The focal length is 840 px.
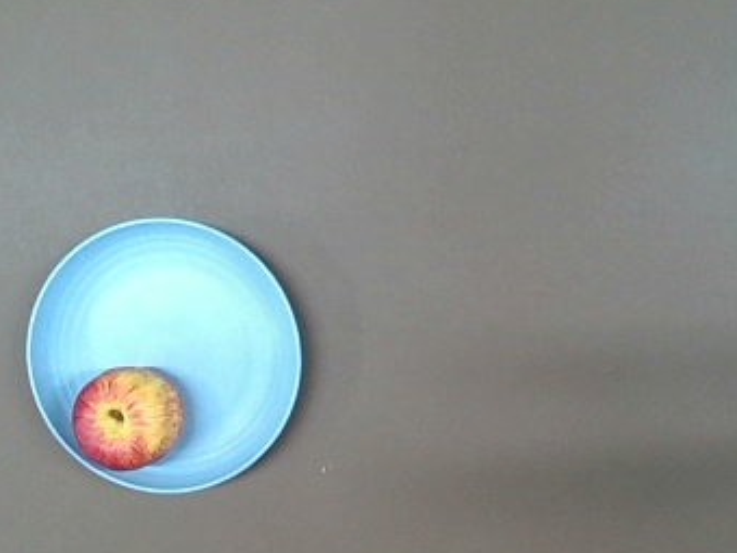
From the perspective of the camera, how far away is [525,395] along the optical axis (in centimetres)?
62.2

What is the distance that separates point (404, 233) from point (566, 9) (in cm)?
19.4

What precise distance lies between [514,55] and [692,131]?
13.9 centimetres

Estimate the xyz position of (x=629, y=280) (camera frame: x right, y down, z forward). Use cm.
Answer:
(19.2, 0.4, 62.0)

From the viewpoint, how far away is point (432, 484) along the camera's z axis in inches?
24.58

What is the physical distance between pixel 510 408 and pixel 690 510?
159 mm

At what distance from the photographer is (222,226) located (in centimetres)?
62.4

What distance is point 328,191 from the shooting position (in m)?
0.623

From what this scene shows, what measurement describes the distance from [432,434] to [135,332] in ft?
0.766

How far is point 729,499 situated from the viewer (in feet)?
2.037

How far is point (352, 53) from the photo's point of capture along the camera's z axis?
621 mm

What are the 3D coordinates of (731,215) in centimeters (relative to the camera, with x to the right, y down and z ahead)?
(26.4, -4.3, 61.9)

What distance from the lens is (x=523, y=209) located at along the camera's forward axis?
621 millimetres

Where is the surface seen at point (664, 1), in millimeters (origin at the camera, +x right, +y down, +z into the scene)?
(209, -193, 618)

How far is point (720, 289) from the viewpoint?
61.9cm

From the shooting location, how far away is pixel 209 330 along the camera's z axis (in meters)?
0.619

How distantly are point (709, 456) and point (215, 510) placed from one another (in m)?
0.377

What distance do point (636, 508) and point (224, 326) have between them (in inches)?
13.35
